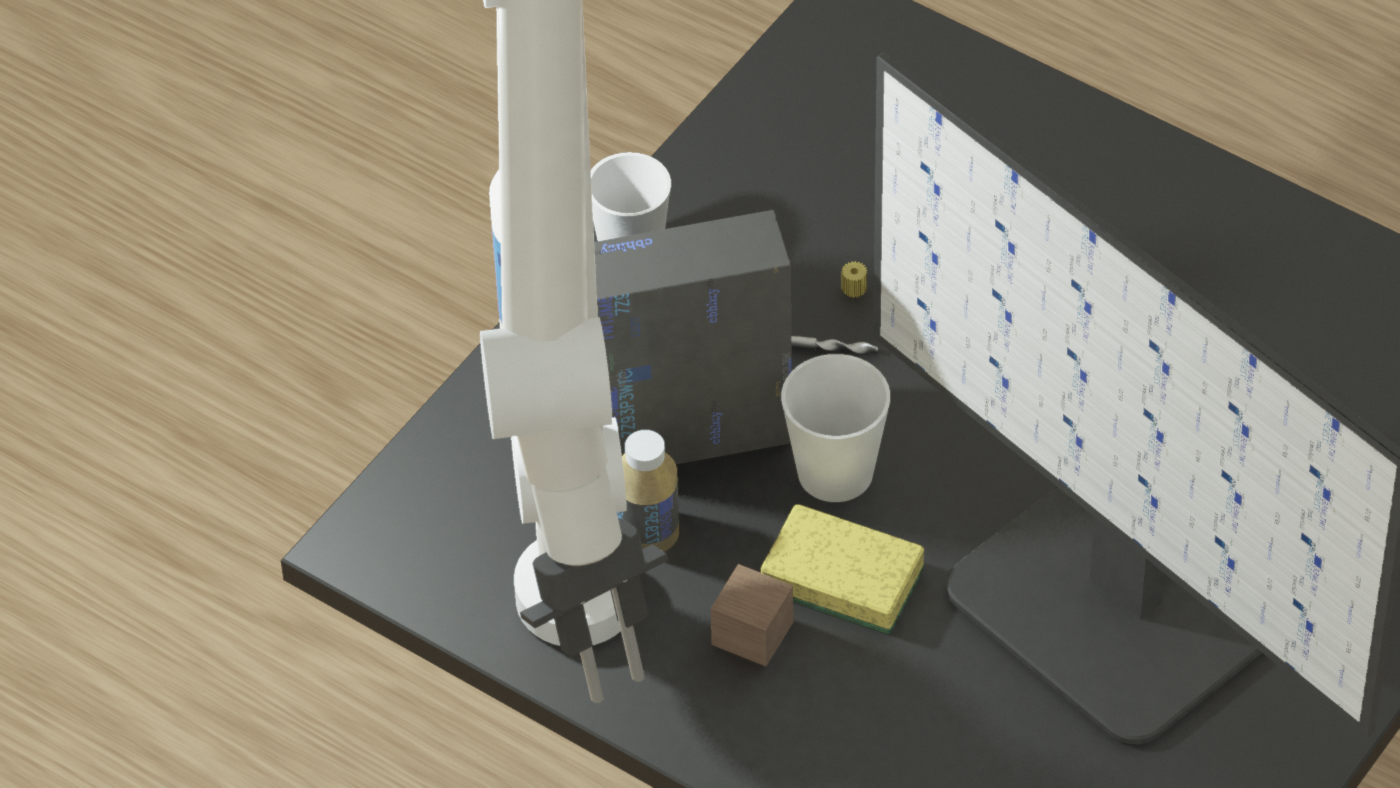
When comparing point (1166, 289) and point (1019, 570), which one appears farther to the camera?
point (1019, 570)

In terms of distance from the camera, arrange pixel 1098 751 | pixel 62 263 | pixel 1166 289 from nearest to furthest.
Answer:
pixel 1166 289
pixel 1098 751
pixel 62 263

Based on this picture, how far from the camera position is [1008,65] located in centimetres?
421.6

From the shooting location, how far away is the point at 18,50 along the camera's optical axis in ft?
16.647

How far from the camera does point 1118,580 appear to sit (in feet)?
12.559

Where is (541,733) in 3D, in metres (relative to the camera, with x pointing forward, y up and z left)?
(4.528, -0.309, 0.144)

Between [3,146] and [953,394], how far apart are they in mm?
1477

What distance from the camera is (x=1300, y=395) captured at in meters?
3.451

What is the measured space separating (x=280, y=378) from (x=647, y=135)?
1.537 ft

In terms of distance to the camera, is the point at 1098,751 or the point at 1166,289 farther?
the point at 1098,751

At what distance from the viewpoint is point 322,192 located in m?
4.945

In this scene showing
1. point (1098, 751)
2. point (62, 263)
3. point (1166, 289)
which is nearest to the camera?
point (1166, 289)

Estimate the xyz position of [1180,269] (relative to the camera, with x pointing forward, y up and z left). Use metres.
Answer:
(4.071, 0.102, -0.394)

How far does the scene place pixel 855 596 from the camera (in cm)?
383.2

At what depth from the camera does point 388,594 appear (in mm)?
3877

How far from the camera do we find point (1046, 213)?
3.580m

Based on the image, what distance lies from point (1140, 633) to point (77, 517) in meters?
1.271

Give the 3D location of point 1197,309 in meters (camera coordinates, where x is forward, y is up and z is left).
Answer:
(3.494, 0.059, -0.350)

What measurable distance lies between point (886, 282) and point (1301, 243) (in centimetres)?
43.9

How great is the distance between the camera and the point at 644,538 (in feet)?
12.728

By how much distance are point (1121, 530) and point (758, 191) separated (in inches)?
21.07

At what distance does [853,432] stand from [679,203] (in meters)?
0.296
